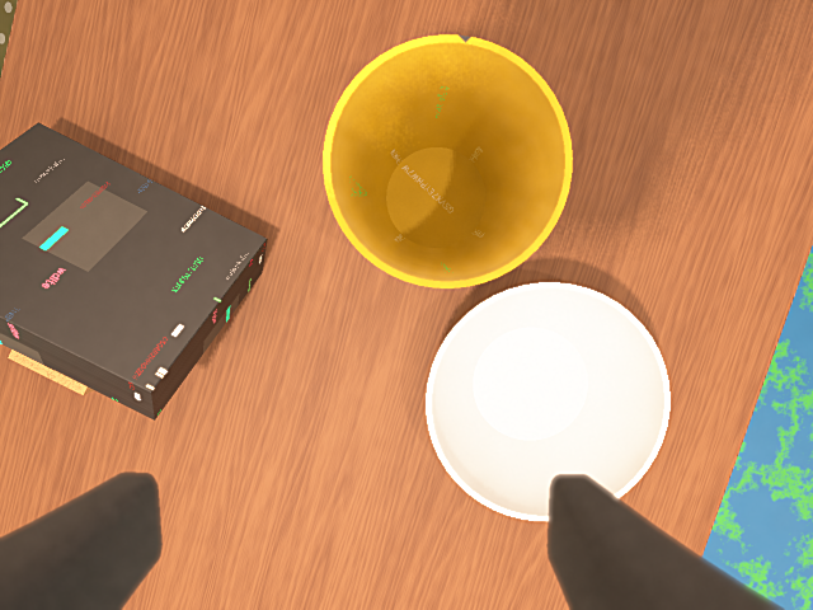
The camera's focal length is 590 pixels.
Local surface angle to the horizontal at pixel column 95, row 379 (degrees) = 48
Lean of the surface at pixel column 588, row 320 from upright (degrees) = 34
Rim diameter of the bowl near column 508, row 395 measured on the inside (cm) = 13
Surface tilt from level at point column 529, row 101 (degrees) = 89
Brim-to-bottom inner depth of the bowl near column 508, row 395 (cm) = 5
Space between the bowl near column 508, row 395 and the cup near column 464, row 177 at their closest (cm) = 2
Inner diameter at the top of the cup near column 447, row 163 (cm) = 9
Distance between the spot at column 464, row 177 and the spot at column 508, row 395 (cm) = 14
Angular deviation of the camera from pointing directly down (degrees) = 5
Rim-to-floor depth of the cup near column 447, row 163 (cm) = 14
